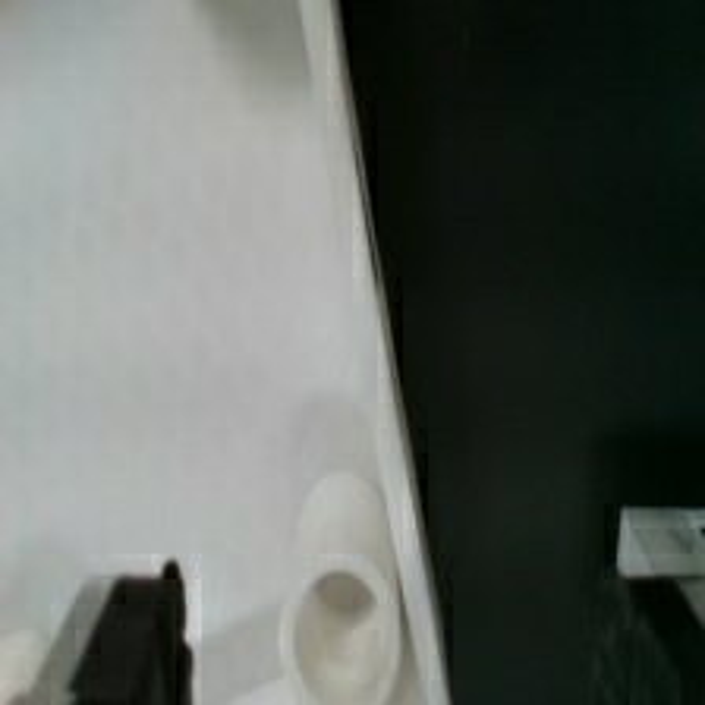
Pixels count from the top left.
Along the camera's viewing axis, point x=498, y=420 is 0.154 m out.
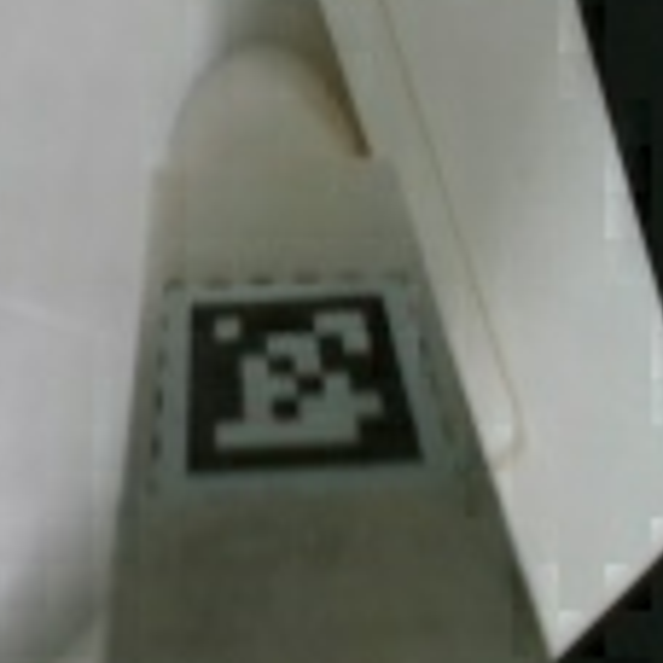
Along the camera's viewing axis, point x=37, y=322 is 0.147 m out.
